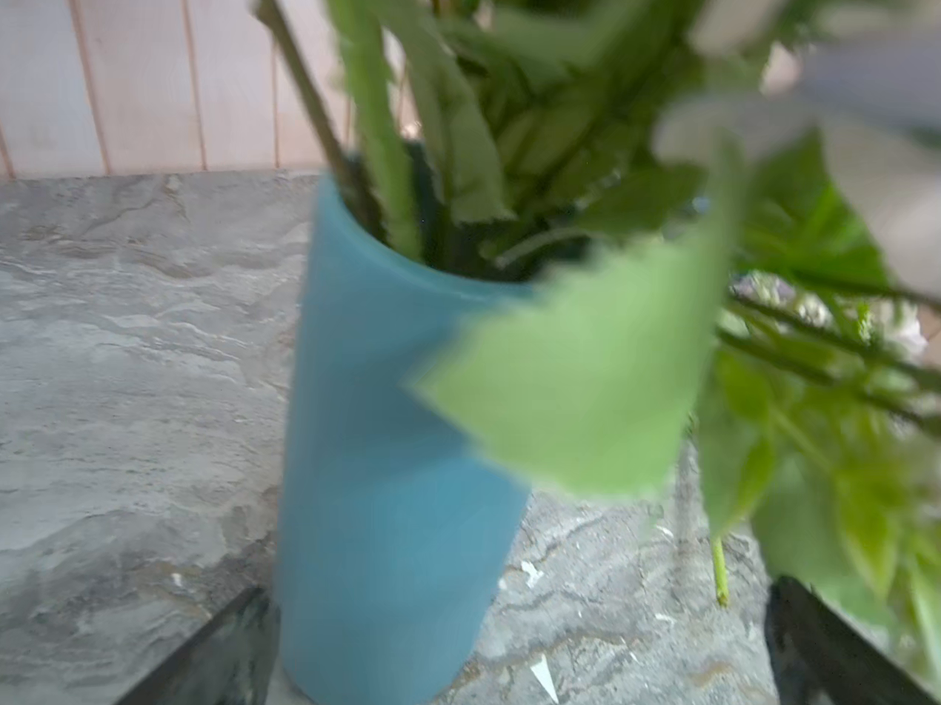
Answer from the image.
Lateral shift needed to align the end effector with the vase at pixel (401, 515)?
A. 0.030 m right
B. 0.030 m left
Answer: B.
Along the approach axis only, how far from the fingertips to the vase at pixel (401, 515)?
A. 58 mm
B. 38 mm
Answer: B.
